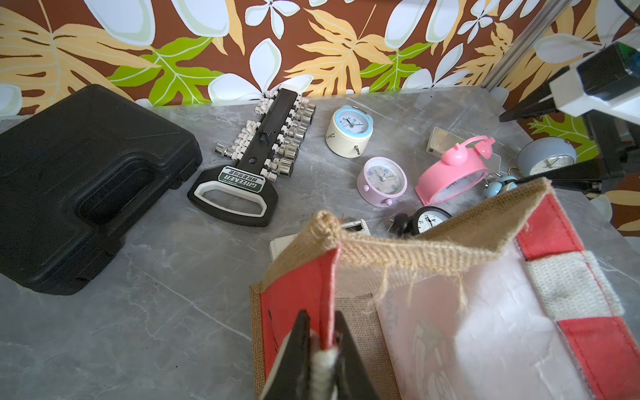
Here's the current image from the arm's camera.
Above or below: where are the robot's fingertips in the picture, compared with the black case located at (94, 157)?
below
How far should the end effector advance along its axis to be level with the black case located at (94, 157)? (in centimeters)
21.0
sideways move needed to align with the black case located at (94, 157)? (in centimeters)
28.2 to the left
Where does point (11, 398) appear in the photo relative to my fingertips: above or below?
below
